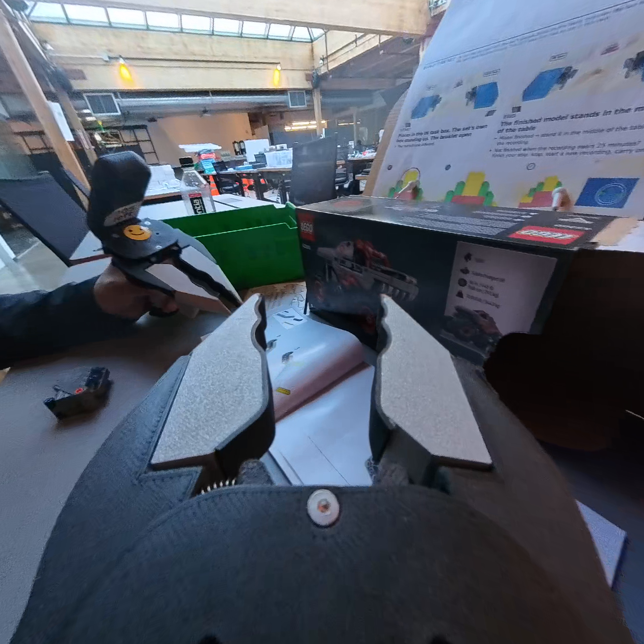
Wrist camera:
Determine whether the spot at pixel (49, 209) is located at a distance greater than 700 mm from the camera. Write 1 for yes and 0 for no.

1

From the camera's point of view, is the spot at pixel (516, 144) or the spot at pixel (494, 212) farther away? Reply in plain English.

The spot at pixel (516, 144).

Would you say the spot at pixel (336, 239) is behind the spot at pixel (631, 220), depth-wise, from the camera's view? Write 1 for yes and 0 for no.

1

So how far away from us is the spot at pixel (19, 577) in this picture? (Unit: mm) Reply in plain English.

I'd estimate 158 mm.

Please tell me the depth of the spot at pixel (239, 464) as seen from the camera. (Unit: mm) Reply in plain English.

Estimated at 67 mm.

